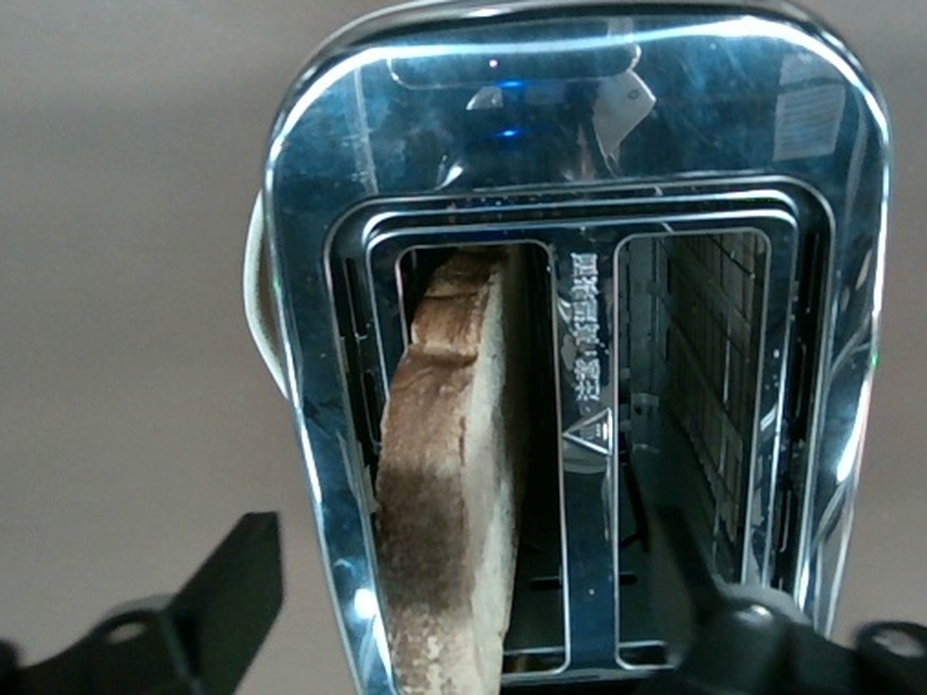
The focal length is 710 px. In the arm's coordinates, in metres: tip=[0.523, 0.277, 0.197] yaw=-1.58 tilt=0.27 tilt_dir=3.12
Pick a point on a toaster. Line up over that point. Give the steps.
Toaster: at (582, 92)
Where the gripper would land: (469, 531)
Gap right in the picture ~ 0.027 m
Gap up in the picture ~ 0.096 m
Picture right, in the arm's axes = (cos(yaw), sin(yaw)) = (cos(-1.58), sin(-1.58)) = (-0.009, -1.000)
Picture up, in the arm's axes = (-sin(yaw), cos(yaw)) = (1.000, -0.009)
Move = gap right * picture right + gap up * picture up = 0.027 * (-0.009, -1.000) + 0.096 * (1.000, -0.009) = (0.096, -0.028) m
Target = tip + move = (0.523, 0.277) + (0.096, -0.028) = (0.619, 0.249) m
Length of the move = sqrt(0.096**2 + (-0.028)**2) = 0.100 m
Already lined up (within 0.02 m)? 0.100 >= 0.02, so no
